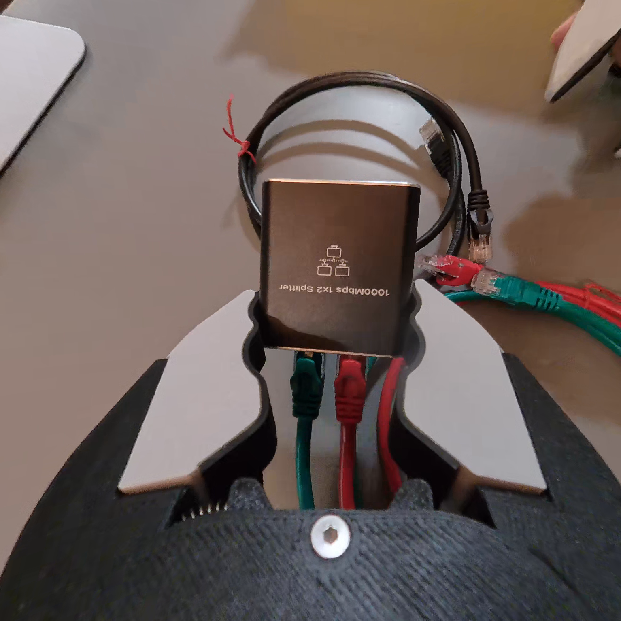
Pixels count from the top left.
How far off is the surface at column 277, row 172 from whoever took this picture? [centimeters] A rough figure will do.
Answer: 22 centimeters
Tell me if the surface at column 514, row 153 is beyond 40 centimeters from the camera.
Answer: no
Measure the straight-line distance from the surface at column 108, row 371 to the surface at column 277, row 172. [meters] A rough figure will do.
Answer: 0.16 meters
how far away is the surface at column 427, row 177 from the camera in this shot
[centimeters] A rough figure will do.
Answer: 20 centimeters
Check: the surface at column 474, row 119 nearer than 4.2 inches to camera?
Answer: no
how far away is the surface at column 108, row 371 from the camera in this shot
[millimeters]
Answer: 188 millimeters
